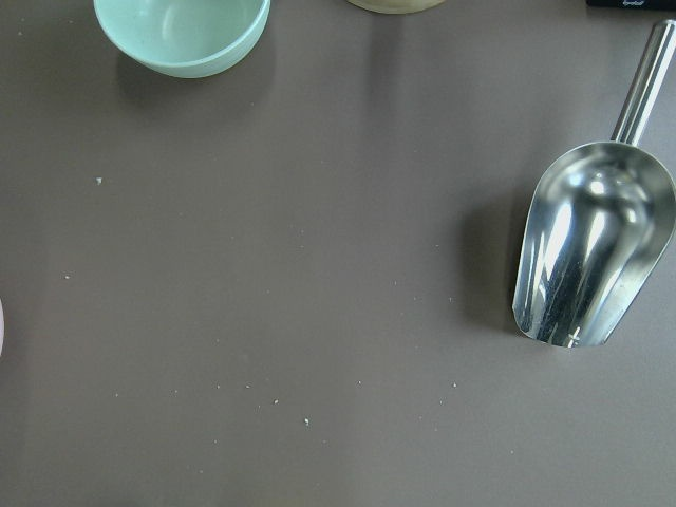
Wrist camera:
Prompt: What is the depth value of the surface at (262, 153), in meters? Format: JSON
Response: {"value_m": 0.396}

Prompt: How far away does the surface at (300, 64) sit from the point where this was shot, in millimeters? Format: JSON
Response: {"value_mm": 406}

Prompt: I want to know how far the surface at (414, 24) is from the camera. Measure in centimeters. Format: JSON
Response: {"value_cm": 40.5}

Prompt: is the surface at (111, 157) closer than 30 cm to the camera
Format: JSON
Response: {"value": false}

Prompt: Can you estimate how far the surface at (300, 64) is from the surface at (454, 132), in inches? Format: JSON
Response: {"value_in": 5.5}

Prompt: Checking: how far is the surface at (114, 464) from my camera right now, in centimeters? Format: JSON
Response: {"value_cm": 36.7}

